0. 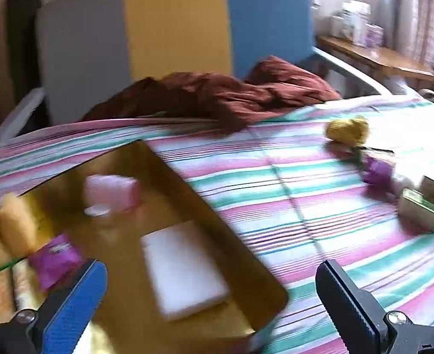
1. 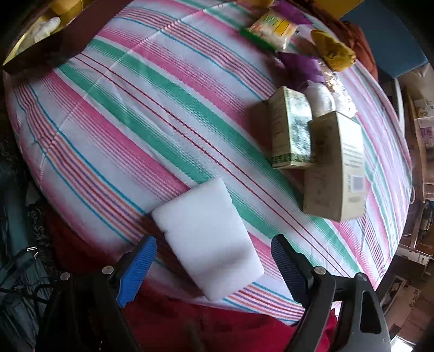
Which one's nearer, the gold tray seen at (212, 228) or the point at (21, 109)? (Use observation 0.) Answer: gold tray seen at (212, 228)
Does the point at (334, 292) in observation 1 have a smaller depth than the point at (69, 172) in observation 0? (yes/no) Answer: yes
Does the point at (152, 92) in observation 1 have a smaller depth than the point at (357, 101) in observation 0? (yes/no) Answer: yes
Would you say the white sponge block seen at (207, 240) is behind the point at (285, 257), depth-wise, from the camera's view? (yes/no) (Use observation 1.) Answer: yes
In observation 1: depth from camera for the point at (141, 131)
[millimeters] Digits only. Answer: 129
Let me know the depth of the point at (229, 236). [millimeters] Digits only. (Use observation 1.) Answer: 129
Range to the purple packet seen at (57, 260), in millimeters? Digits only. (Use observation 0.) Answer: 230
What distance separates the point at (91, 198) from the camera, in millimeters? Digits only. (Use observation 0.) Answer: 297
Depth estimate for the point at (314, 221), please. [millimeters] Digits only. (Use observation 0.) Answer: 296
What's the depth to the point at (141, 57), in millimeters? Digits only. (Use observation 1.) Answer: 121
